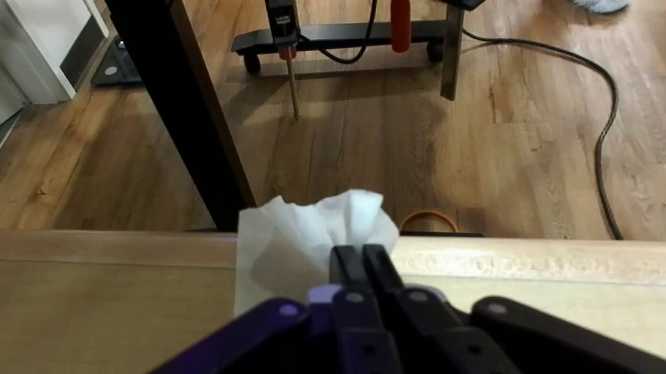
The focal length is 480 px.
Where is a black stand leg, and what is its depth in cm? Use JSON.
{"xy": [152, 23], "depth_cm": 58.4}
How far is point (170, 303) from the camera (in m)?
0.19
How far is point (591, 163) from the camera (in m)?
1.10
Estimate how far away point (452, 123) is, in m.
1.25
